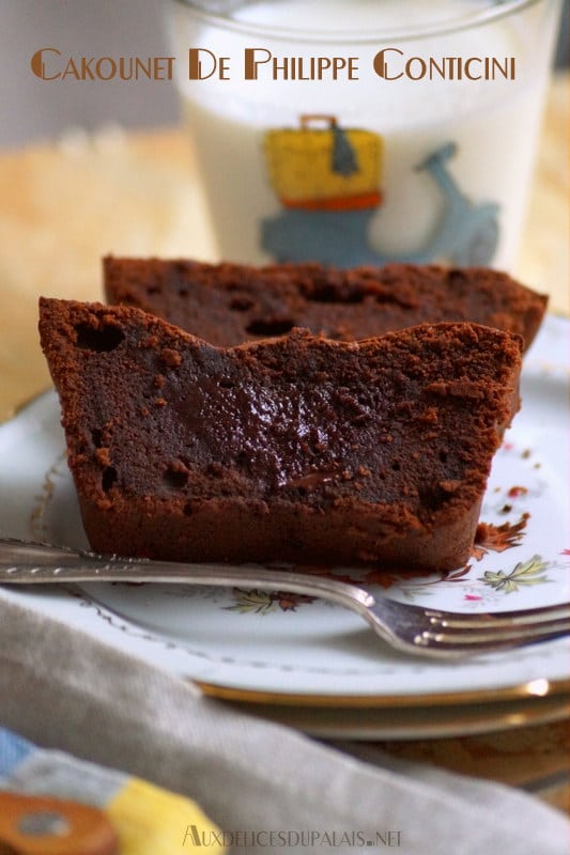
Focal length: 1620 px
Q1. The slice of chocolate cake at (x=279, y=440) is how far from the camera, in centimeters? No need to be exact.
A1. 32 cm

